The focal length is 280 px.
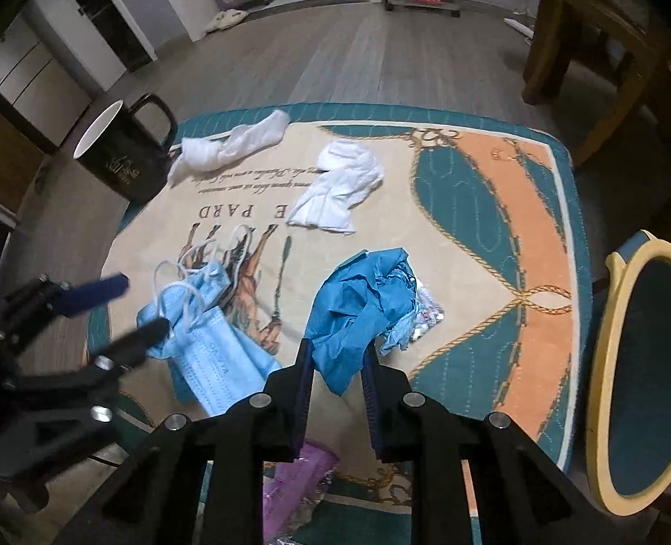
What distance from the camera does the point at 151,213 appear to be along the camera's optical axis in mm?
268

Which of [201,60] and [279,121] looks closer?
[279,121]

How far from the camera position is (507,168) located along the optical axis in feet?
0.67

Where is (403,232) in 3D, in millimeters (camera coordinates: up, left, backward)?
(31, -51, -206)

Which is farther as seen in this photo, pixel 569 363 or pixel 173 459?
pixel 569 363

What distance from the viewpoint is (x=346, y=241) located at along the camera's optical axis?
0.21 metres

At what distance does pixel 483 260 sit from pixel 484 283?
0.02 m

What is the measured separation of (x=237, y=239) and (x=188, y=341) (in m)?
0.10

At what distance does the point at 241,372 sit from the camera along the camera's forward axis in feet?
0.54

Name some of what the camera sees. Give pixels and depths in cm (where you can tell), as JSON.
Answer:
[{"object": "black mug", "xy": [124, 162], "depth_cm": 21.5}, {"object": "silver foil scrap", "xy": [427, 316], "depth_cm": 18.0}, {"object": "yellow-rimmed chair", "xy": [649, 375]}, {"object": "crumpled blue glove", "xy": [364, 298], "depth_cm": 12.6}, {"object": "masks", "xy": [210, 343], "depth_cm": 17.1}, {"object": "purple wrapper", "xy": [296, 483], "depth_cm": 13.5}]

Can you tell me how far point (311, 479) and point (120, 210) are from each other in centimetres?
87.9

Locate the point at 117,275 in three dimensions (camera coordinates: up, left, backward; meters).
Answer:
(-0.001, 0.149, -0.148)

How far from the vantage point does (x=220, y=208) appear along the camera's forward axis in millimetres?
247

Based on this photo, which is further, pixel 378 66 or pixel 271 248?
pixel 378 66

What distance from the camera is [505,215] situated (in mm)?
193

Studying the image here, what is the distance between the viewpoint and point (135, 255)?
25.2 cm

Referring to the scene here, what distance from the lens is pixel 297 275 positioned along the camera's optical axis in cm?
21.1

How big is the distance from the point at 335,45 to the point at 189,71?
726 millimetres
